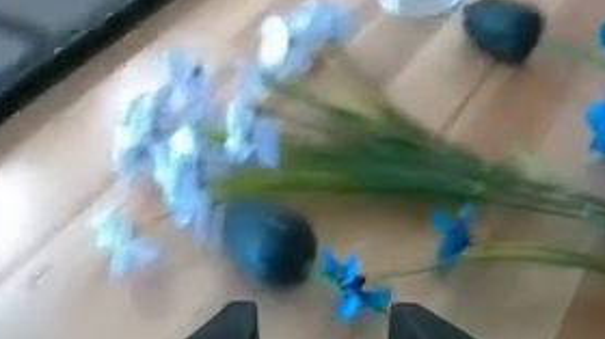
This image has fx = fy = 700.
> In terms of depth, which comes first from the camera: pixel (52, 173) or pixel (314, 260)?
pixel (314, 260)
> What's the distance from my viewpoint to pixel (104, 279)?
12.4 inches
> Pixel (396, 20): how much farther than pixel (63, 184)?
4.0 inches
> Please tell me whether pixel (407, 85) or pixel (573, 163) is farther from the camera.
pixel (407, 85)
